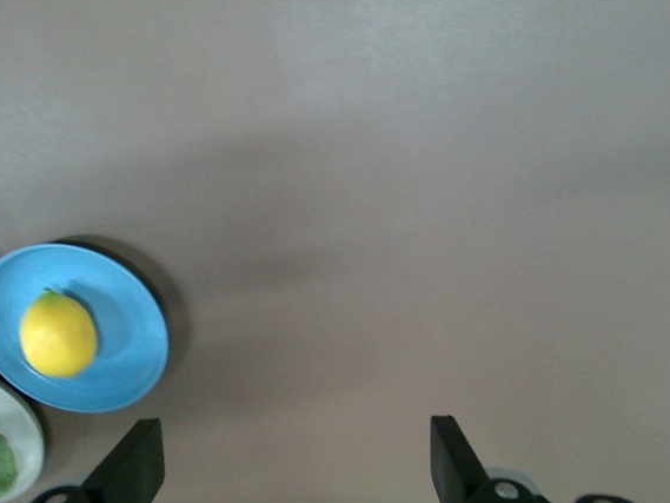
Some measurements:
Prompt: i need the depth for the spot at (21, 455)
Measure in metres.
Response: Depth: 0.532 m.

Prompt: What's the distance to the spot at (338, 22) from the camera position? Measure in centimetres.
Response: Maybe 39.4 cm.

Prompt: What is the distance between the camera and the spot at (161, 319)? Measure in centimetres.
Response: Roughly 46.2 cm from the viewpoint.

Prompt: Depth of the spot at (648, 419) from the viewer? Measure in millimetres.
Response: Estimated at 532 mm.

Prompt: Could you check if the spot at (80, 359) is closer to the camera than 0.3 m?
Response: No.

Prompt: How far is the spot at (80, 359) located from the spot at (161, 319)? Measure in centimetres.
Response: approx 8.6 cm

